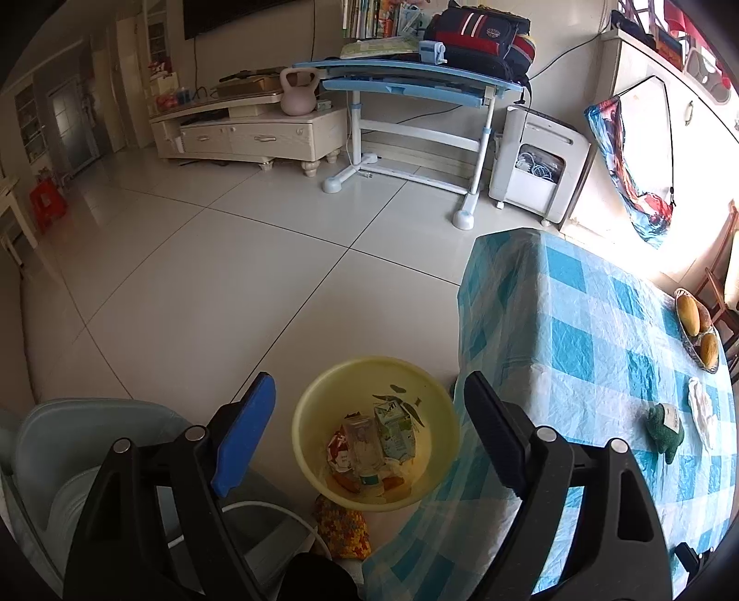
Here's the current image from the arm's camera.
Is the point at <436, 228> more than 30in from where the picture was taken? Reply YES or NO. YES
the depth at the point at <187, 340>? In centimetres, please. About 69.2cm.
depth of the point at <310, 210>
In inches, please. I'd estimate 42.8in.
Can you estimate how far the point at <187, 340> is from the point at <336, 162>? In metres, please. approx 1.131m
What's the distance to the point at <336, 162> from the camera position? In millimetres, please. 1366mm, roughly.
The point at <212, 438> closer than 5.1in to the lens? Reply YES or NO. YES
